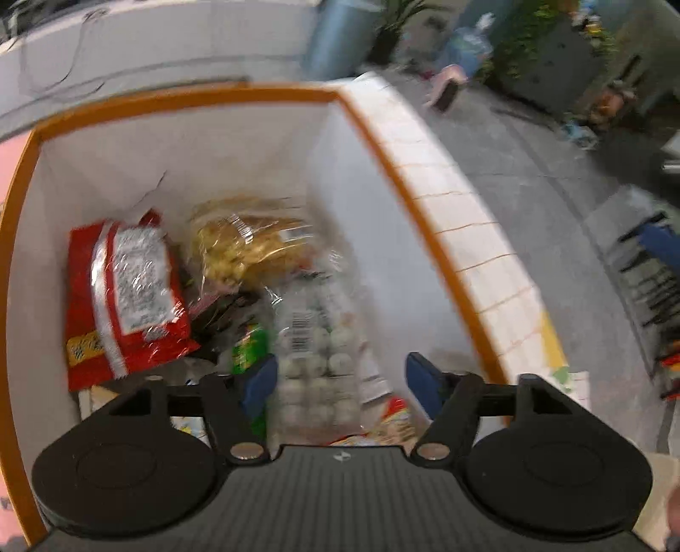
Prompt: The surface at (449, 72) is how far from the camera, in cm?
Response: 118.9

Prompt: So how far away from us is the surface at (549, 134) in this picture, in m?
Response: 2.051

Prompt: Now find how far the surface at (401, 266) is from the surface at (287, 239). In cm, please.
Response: 8.2

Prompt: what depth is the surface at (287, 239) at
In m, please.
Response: 0.221

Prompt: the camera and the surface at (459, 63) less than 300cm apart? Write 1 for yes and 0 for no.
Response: 1

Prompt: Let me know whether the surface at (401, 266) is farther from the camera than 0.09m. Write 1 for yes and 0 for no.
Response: 1

